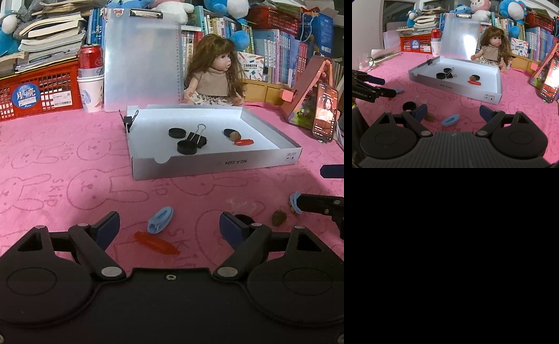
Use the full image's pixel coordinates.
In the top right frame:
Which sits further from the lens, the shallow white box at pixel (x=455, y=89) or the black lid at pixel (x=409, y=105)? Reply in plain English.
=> The shallow white box is farther.
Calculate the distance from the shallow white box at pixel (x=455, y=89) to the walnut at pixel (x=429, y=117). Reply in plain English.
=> My estimate is 10.8 cm.
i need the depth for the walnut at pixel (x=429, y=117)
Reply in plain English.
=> Approximately 18.1 cm.
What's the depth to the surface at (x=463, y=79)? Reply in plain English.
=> Its depth is about 33.7 cm.
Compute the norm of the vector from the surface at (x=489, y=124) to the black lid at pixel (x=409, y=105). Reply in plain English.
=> About 19.3 cm, straight-line.
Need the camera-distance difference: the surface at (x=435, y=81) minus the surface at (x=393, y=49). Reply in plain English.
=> About -32.1 cm.
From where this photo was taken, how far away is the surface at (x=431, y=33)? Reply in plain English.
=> Maybe 53.2 cm.
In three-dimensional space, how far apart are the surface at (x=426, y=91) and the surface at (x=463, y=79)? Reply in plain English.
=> It's about 13.6 cm.
